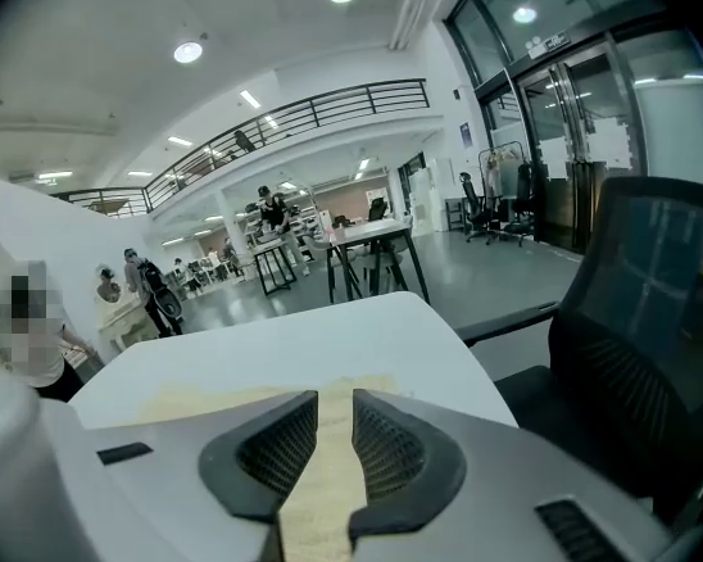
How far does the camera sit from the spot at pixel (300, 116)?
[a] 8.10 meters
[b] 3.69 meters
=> [b] 3.69 meters
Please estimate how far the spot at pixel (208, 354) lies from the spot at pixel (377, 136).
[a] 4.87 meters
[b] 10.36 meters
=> [a] 4.87 meters
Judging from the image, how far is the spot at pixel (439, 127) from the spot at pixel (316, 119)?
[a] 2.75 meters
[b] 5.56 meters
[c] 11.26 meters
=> [a] 2.75 meters
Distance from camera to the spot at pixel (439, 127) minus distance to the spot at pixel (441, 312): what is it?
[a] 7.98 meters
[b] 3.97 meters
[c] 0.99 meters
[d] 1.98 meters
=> [d] 1.98 meters
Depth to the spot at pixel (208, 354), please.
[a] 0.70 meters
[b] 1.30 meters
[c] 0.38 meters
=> [c] 0.38 meters
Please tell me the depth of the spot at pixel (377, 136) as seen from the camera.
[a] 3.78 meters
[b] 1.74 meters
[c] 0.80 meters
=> [a] 3.78 meters
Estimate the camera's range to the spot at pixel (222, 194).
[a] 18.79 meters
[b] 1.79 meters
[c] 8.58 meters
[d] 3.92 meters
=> [d] 3.92 meters
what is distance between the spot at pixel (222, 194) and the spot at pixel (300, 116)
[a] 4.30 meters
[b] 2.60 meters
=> [b] 2.60 meters
